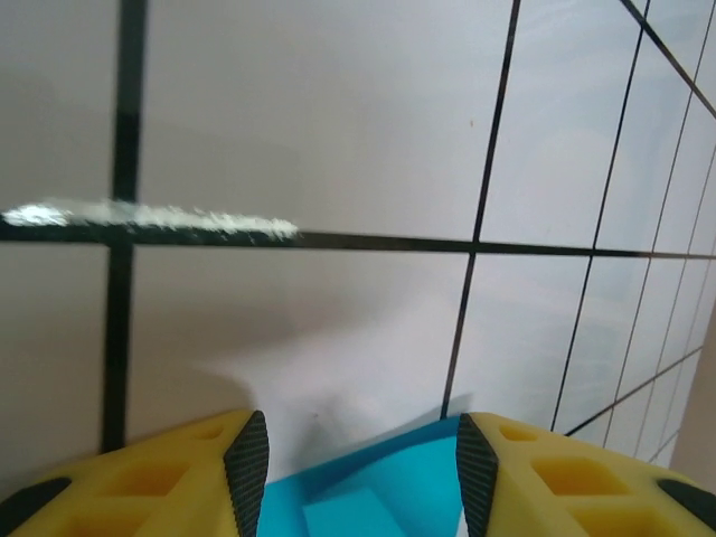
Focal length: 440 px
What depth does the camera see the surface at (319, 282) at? 9.8 centimeters
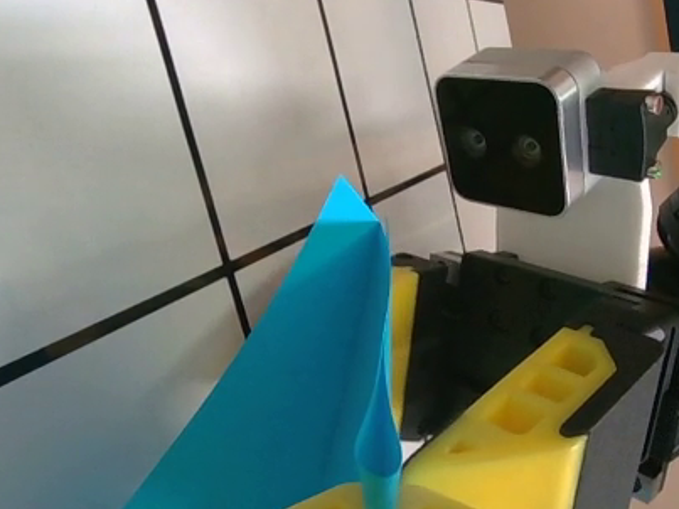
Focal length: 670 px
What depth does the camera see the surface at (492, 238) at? 43.5 centimeters
